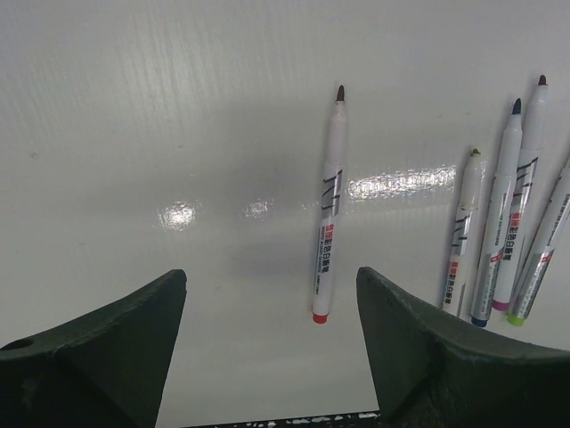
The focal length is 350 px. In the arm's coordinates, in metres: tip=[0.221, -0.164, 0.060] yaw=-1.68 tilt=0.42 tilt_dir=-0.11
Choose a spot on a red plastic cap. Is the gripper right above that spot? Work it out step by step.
Red plastic cap: pixel (319, 318)
Going straight down, the gripper lands at: (273, 228)
Gap right in the picture ≈ 0.027 m
Gap up in the picture ≈ -0.058 m
Picture right, in the arm's axes = (cos(yaw), sin(yaw)) = (cos(-1.68), sin(-1.68)) = (-0.109, -0.994)
Picture up, in the arm's axes = (-sin(yaw), cos(yaw)) = (0.994, -0.109)
Move = gap right * picture right + gap up * picture up = 0.027 * (-0.109, -0.994) + (-0.058) * (0.994, -0.109) = (-0.061, -0.021) m
New position = tip + move = (0.221, -0.164) + (-0.061, -0.021) = (0.160, -0.185) m
Length of the move = sqrt((-0.061)^2 + (-0.021)^2) = 0.065 m
Lined up (within 0.02 m)? 0.065 >= 0.02, so no
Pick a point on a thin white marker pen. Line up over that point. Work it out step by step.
Thin white marker pen: pixel (505, 174)
Going straight down, the gripper lands at: (273, 228)
Gap right in the picture ≈ 0.117 m
Gap up in the picture ≈ 0.033 m
Picture right, in the arm's axes = (cos(yaw), sin(yaw)) = (cos(-1.68), sin(-1.68)) = (-0.109, -0.994)
Picture up, in the arm's axes = (-sin(yaw), cos(yaw)) = (0.994, -0.109)
Move = gap right * picture right + gap up * picture up = 0.117 * (-0.109, -0.994) + 0.033 * (0.994, -0.109) = (0.020, -0.120) m
New position = tip + move = (0.221, -0.164) + (0.020, -0.120) = (0.241, -0.284) m
Length of the move = sqrt(0.020^2 + (-0.120)^2) = 0.122 m
Lined up to begin with (within 0.02 m)? 0.122 >= 0.02, so no
